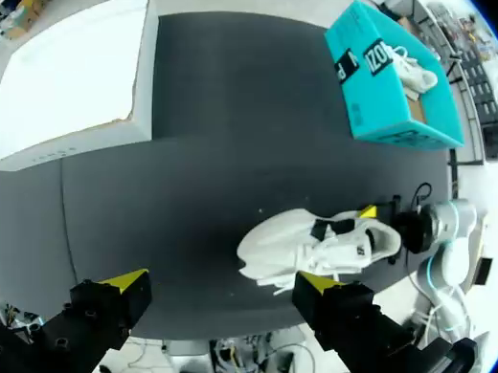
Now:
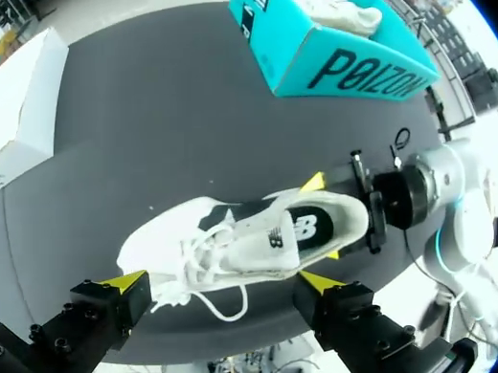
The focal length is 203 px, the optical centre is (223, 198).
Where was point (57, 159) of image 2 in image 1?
[153, 144]
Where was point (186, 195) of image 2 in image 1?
[285, 204]
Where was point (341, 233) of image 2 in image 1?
[381, 249]
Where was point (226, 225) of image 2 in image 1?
[333, 237]
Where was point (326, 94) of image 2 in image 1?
[383, 142]
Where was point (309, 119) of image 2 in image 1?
[370, 160]
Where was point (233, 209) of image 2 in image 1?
[331, 225]
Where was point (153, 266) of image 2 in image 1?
[276, 259]
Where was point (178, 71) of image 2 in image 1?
[289, 93]
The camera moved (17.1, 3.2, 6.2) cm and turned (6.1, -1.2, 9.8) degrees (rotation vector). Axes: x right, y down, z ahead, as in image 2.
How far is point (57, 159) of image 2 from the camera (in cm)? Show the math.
In image 1: (153, 144)
Lens distortion: too large to triangulate
Depth ≈ 25.5 cm
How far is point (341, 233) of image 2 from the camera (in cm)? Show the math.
In image 1: (381, 249)
Lens distortion: too large to triangulate
Depth ≈ 20.6 cm
